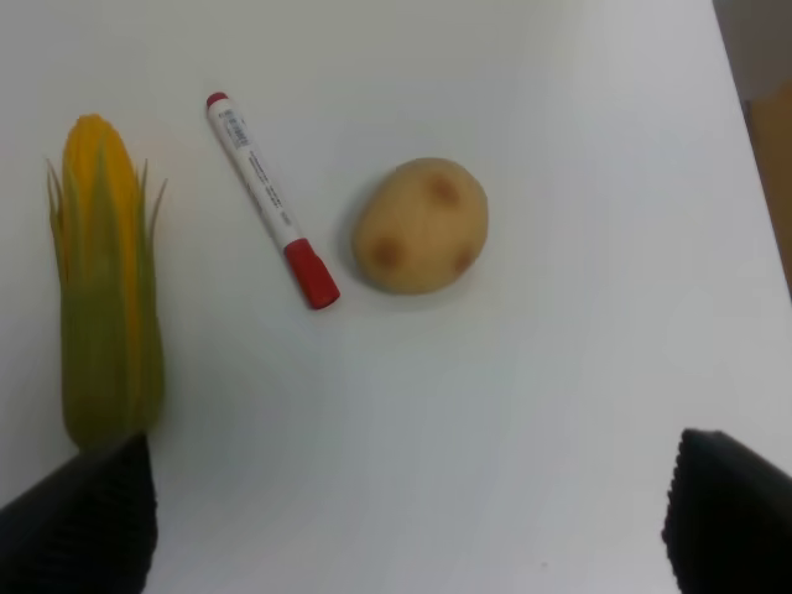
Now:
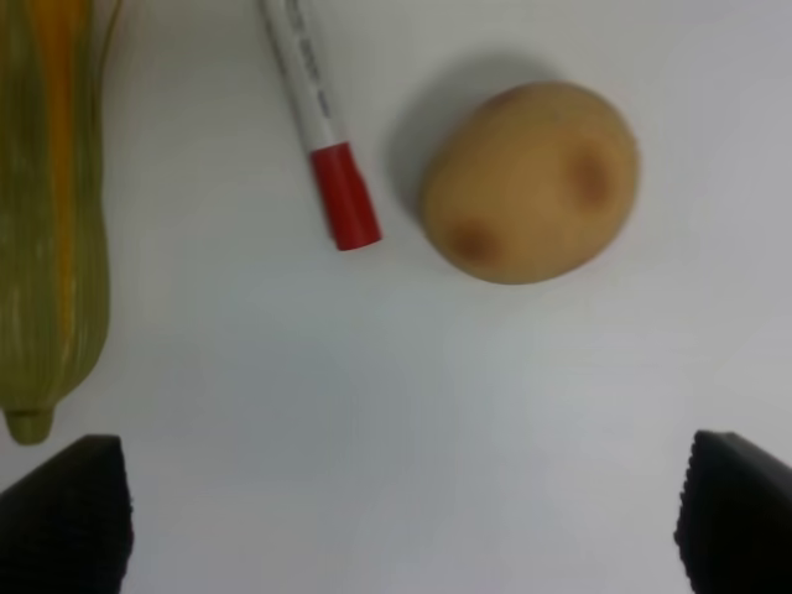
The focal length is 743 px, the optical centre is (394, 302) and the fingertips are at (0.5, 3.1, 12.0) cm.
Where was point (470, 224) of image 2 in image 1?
[382, 241]
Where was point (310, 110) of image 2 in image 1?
[278, 224]
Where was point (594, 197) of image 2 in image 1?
[449, 201]
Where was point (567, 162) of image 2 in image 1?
[427, 185]
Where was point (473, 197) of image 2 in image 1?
[379, 225]
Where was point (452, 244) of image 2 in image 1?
[375, 260]
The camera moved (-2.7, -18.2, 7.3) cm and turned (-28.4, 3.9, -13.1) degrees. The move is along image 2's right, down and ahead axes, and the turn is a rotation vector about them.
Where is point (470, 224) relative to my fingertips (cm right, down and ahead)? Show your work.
Match in image 1: (382, 241)
Lens distortion: small
Without the rotation = (382, 241) rotated by (28.4, -3.9, 13.1) degrees = (389, -187)
Parallax in y = -187 − 224 = -411 px
Pixels from centre = -187 − 302 = -489 px
Depth = (focal length × move down − pixels from centre × move ahead) ÷ parallax = (743 × (-18.2) − (-489) × 7.3) ÷ (-411) = (-13522.6 − (-3569.7)) ÷ (-411) = -9952.9 ÷ (-411) = 24.2 cm
Right of the camera = (x − centre x) × depth ÷ focal length = (470 − 394) × 24.2 ÷ 743 = 2.5 cm
Down from the camera = (y − centre y) × depth ÷ focal length = (224 − 302) × 24.2 ÷ 743 = -2.5 cm
Offset = (right, down, depth) − fingertips = (2.5, -2.5, 24.2) − (0.5, 3.1, 12.0) = (2.0, -5.6, 12.2) cm
Between the fingers? no
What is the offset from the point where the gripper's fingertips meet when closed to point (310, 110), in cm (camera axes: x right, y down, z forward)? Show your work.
Match in image 1: (278, 224)
Lens distortion: small
Without the rotation = (278, 224) rotated by (28.4, -3.9, 13.1) degrees = (269, -248)
Parallax in y = -248 − 110 = -358 px
Pixels from centre = -248 − 302 = -550 px
Depth = (focal length × move down − pixels from centre × move ahead) ÷ parallax = (743 × (-18.2) − (-550) × 7.3) ÷ (-358) = (-13522.6 − (-4015)) ÷ (-358) = -9507.6 ÷ (-358) = 26.6 cm
Right of the camera = (x − centre x) × depth ÷ focal length = (310 − 394) × 26.6 ÷ 743 = -3.0 cm
Down from the camera = (y − centre y) × depth ÷ focal length = (110 − 302) × 26.6 ÷ 743 = -6.9 cm
Offset = (right, down, depth) − fingertips = (-3.0, -6.9, 26.6) − (0.5, 3.1, 12.0) = (-3.5, -10.0, 14.6) cm
Between the fingers? no
